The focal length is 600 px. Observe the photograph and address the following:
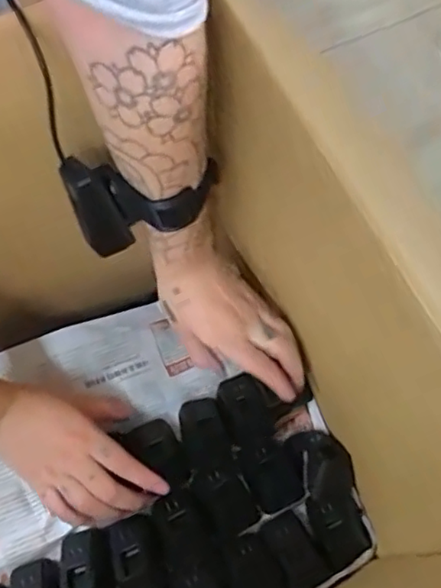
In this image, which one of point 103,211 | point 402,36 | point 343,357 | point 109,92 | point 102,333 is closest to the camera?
point 109,92

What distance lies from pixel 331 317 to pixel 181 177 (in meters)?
0.174

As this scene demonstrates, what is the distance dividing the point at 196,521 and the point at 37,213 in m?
0.297

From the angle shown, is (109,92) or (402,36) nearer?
(109,92)

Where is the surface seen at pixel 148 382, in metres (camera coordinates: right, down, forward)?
(-0.070, 0.087, 0.594)

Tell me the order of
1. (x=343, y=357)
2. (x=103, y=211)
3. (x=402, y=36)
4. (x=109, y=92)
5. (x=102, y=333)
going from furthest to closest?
(x=402, y=36), (x=102, y=333), (x=343, y=357), (x=103, y=211), (x=109, y=92)

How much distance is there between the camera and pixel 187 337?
512 mm

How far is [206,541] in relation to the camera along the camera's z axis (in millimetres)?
530

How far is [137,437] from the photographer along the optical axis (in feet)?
1.872

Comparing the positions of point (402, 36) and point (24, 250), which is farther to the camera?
point (402, 36)

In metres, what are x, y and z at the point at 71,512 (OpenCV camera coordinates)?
(-0.124, 0.183, 0.506)

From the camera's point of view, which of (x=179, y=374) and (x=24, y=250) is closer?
(x=24, y=250)

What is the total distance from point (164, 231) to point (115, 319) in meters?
0.193

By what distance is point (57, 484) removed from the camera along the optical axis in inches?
19.67

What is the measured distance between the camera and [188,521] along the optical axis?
53.5 cm

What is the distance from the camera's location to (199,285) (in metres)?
0.492

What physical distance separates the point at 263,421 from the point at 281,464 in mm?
42

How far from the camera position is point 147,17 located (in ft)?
0.958

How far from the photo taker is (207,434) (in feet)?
1.839

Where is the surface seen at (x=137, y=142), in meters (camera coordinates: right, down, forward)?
(-0.048, -0.088, 0.360)

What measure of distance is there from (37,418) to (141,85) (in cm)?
29.6

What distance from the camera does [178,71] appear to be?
31.8cm

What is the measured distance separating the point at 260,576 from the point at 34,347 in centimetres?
29.4
